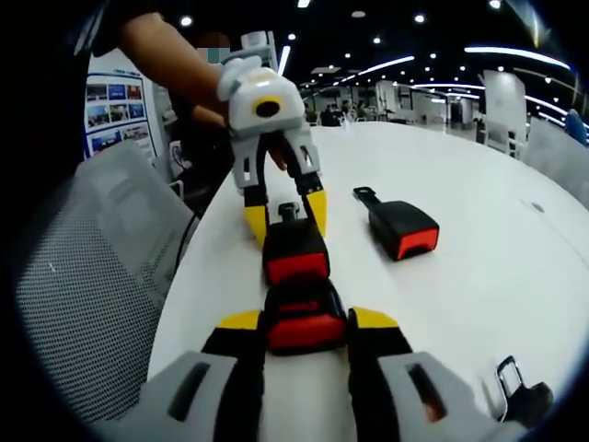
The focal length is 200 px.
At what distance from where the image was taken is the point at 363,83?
4.690 meters

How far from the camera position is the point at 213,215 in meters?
0.297

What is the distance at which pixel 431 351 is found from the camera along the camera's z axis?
83mm

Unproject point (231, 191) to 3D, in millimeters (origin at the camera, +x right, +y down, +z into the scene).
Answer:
(-143, -69, 377)

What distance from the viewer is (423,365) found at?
0.045 m

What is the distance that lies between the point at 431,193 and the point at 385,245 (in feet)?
0.537

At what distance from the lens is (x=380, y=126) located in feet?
3.436

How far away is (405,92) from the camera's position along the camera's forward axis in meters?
4.287

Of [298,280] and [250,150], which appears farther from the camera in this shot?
[250,150]

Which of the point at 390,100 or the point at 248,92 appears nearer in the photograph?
the point at 248,92

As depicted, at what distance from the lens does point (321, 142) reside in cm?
71.0

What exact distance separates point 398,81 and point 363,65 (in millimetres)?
1169

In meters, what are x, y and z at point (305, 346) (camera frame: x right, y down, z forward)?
(0.002, 0.071, 0.098)

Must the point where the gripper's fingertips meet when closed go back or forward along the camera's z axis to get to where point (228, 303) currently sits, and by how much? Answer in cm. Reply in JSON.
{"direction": "forward", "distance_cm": 2.1}

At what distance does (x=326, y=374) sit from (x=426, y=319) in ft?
0.254

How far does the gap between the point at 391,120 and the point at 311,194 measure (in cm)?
574.3

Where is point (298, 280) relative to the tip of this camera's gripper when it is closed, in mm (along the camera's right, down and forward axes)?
(-6, -24, 7)

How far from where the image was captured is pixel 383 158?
0.425 metres

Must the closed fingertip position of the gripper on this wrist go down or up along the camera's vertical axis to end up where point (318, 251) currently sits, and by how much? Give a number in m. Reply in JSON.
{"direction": "up", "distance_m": 0.043}

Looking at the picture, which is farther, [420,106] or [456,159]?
[420,106]

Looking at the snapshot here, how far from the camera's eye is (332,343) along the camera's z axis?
0.325 feet

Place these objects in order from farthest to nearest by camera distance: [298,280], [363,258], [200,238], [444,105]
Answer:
[444,105] → [200,238] → [363,258] → [298,280]

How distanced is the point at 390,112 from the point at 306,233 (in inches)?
241.27

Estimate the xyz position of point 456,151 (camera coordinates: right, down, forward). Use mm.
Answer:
(533, -255, 473)

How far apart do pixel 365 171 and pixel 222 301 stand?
332mm

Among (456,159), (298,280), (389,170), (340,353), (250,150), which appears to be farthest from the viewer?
(456,159)

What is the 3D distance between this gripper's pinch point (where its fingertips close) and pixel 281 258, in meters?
0.044
